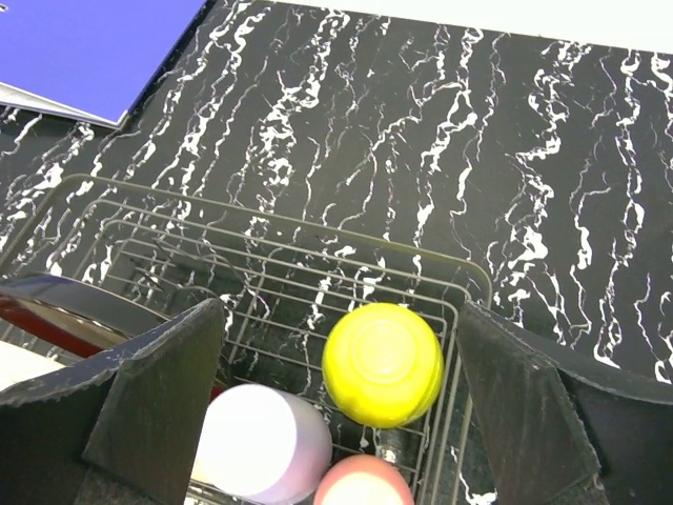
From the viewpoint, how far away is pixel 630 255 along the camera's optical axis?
44.1 cm

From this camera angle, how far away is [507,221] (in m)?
0.47

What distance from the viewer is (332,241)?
470 mm

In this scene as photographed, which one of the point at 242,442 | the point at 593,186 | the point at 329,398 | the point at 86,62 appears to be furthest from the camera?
the point at 86,62

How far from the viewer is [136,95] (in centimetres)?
57.8

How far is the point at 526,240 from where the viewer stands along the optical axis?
456 millimetres

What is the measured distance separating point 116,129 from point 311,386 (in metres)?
0.45

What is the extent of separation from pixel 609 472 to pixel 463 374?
0.35 meters

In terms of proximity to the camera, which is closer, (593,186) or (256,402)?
(256,402)

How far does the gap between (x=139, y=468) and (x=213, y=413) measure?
0.17m

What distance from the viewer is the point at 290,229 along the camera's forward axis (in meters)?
0.48

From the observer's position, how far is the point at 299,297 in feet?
1.45

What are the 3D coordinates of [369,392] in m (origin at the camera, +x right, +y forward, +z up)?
(0.023, 0.324, -0.107)

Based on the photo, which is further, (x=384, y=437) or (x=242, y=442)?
(x=384, y=437)

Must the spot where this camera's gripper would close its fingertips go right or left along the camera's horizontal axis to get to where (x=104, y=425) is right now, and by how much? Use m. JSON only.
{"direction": "left", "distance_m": 0.043}

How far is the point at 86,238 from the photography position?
1.615 feet

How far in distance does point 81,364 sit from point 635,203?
0.56 m

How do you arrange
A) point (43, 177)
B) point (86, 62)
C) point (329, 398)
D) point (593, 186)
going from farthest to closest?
point (86, 62)
point (43, 177)
point (593, 186)
point (329, 398)

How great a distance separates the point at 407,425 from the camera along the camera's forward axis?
0.38m

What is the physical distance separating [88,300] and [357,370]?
0.637 ft

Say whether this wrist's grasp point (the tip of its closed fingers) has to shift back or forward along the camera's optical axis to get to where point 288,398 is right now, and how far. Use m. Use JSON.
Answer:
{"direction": "forward", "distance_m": 0.123}

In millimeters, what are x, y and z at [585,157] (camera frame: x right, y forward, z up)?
(300, 501, 123)

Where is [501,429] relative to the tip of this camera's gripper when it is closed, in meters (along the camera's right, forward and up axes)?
(0.044, -0.041, -0.026)

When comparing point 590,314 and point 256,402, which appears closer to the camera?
point 256,402

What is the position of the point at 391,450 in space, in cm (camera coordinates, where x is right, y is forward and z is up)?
(4.6, 37.1, -17.6)

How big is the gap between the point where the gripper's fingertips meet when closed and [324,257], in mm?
313

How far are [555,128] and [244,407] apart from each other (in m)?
0.50
